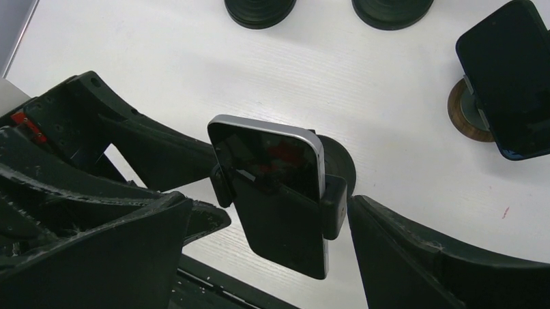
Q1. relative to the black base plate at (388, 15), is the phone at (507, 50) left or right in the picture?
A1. Right

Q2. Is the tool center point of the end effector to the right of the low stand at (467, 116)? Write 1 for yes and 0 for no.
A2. 0

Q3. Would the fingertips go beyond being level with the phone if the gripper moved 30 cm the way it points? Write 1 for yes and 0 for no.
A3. 1

